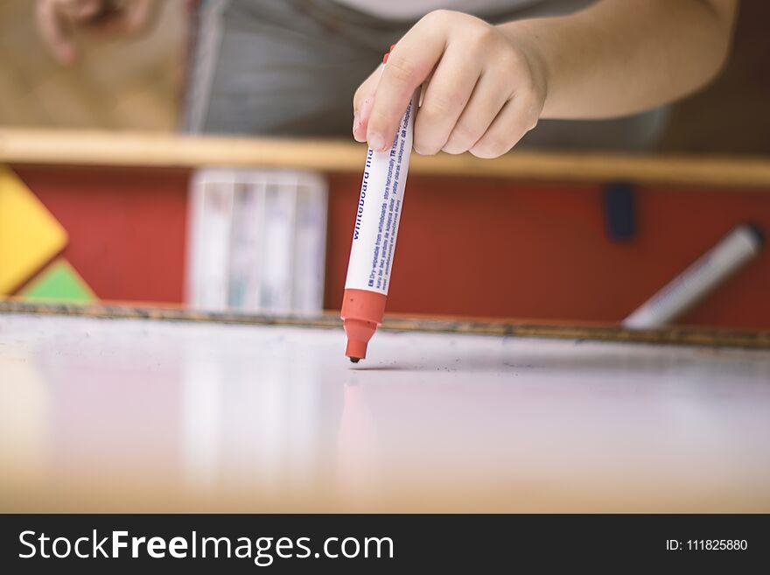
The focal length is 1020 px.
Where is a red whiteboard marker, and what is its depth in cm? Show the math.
Location: (374, 235)
Edges: (351, 359), (390, 46)
Apparent span = √((390 − 351)² + (359 − 46)²) = 315 px
Real span ≈ 12.0 cm
Distance from the camera = focal length × real span ÷ apparent span = 1020 × 12.0 ÷ 315 = 38.9 cm
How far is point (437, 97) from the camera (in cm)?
38.1
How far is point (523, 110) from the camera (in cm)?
39.8
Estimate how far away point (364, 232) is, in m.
0.391
